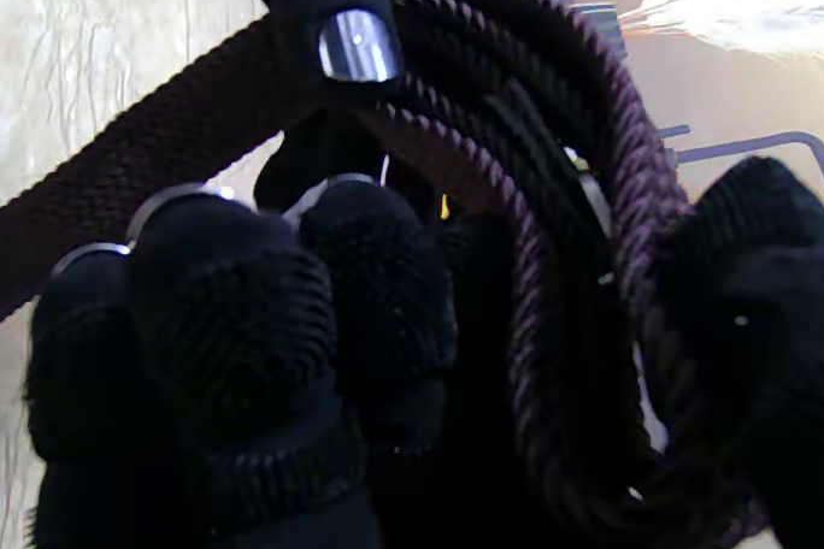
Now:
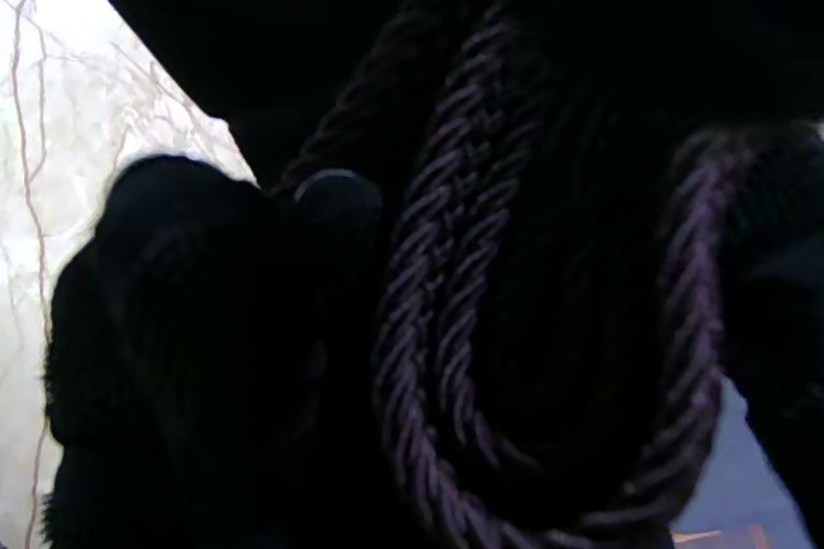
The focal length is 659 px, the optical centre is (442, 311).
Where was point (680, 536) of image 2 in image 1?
hidden
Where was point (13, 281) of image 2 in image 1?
out of view
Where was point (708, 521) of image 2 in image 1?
hidden
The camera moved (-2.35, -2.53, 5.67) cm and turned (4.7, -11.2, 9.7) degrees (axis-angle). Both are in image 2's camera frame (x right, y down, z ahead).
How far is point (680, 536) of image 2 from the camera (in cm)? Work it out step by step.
In image 1: hidden, so can't triangulate
Depth ≈ 37.8 cm
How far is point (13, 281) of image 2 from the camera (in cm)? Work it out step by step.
In image 1: out of view, so can't triangulate
Depth ≈ 21.4 cm
